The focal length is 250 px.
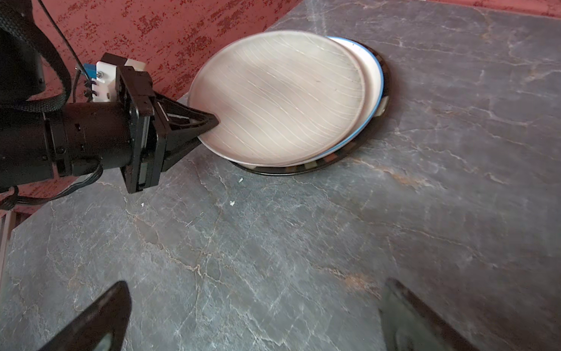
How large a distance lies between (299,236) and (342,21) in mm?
345

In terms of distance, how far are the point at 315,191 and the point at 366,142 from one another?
0.251 ft

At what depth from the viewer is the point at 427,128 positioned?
0.277m

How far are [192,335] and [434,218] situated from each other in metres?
0.229

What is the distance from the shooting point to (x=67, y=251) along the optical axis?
1.061 ft

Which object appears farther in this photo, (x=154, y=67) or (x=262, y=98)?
(x=154, y=67)

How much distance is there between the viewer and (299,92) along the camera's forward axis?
31.9 cm

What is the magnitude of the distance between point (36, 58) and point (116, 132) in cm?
6.8

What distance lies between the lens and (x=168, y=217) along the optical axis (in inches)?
12.10

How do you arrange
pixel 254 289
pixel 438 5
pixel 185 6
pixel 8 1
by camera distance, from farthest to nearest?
pixel 185 6
pixel 438 5
pixel 254 289
pixel 8 1

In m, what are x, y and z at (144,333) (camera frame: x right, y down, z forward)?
(-0.131, 0.141, 0.244)

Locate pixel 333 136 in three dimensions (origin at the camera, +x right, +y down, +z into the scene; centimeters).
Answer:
(5.4, -3.9, 27.3)

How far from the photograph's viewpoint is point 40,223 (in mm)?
368

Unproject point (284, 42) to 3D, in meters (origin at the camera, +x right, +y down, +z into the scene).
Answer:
(0.004, -0.171, 0.339)

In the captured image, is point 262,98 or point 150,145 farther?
point 262,98

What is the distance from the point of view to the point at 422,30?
35.4cm

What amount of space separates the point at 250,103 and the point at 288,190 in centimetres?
11.9

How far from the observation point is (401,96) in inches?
12.06

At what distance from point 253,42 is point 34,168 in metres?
0.280

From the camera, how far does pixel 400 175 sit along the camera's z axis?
259mm

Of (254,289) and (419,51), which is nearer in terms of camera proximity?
(254,289)

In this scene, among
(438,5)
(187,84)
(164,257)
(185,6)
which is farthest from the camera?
(187,84)

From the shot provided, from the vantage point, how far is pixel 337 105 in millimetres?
293
